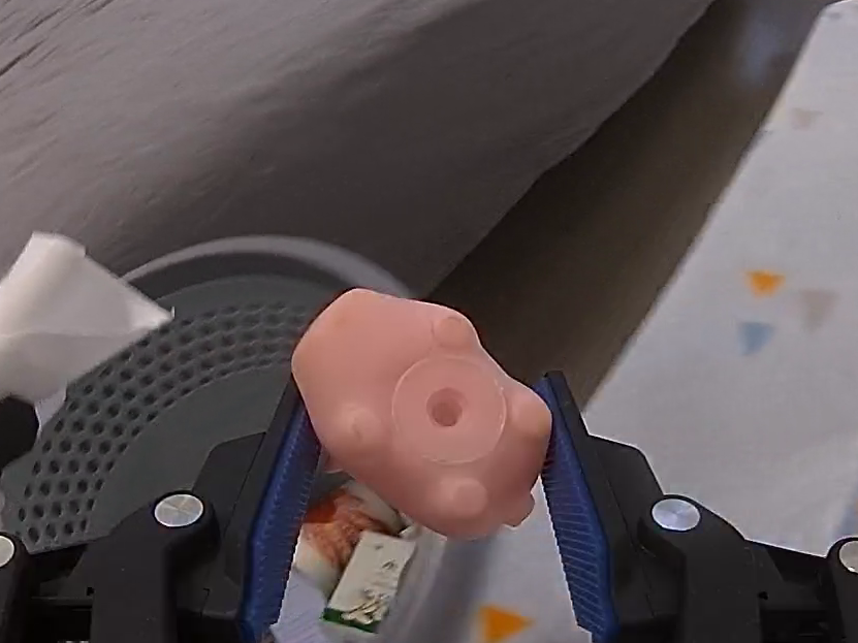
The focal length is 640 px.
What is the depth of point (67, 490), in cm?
31.0
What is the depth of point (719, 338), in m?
0.237
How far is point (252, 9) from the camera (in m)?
0.518
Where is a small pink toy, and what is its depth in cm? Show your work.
Position in the image: (408, 402)
Edge pixels: (313, 324), (531, 489)
Size in the image = sqrt((531 - 313)^2 + (489 - 324)^2) = 273 px
True size: about 4.7 cm
Depth = focal length * true size / size in the image = 640 * 4.7 / 273 = 11.0 cm
